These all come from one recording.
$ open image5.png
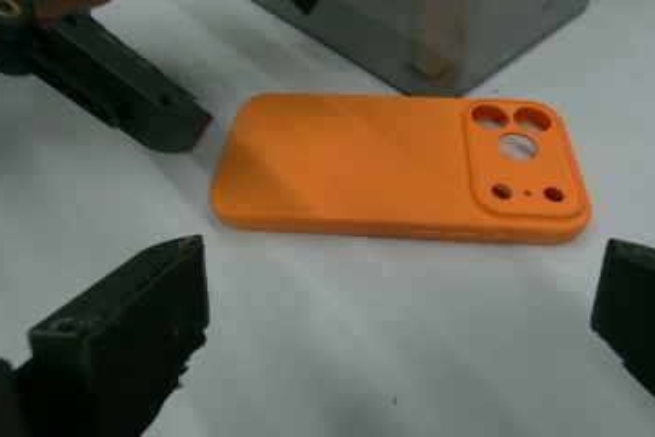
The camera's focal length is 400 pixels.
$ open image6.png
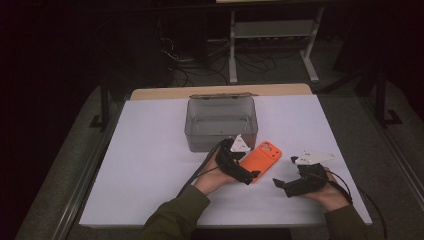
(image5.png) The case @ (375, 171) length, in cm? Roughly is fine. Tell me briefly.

About 15 cm, I think.

